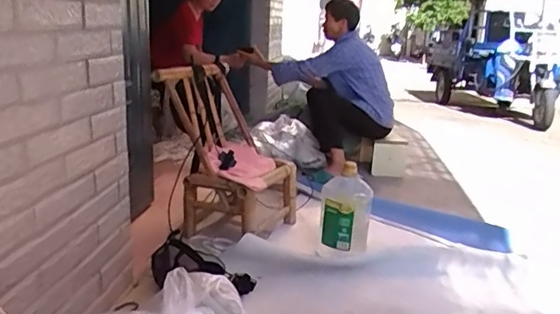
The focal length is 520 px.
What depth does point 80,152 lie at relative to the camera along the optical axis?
1153 mm

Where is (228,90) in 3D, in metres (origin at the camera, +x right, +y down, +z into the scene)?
(-0.208, -0.270, 2.099)

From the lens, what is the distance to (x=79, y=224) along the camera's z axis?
46.86 inches

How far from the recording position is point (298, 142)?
276.5 cm

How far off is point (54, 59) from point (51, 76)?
3.7 centimetres

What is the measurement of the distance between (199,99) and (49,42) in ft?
3.080

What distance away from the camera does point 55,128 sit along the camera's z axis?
1058 millimetres

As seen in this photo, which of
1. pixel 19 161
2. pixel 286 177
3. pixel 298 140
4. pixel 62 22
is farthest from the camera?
pixel 298 140

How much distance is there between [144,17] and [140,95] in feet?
0.981

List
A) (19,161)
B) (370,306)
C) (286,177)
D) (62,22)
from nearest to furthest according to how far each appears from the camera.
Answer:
(19,161) < (62,22) < (370,306) < (286,177)

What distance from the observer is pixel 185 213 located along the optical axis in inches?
73.57

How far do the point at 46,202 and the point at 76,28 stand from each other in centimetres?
38.4

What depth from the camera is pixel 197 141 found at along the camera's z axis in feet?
5.954

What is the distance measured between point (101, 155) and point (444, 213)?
60.12 inches

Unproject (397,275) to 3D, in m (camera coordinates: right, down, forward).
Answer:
(0.396, 0.399, 1.735)

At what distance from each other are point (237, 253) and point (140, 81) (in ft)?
2.609

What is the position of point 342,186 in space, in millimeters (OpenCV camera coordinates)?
(216, 102, 1777)

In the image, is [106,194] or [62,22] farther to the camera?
[106,194]

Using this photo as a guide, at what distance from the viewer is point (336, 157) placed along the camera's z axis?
8.670ft

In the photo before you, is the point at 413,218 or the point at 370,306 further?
the point at 413,218

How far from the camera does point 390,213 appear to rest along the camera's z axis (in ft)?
7.076

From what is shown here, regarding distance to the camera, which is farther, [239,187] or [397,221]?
[397,221]

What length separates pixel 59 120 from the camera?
107.5 cm
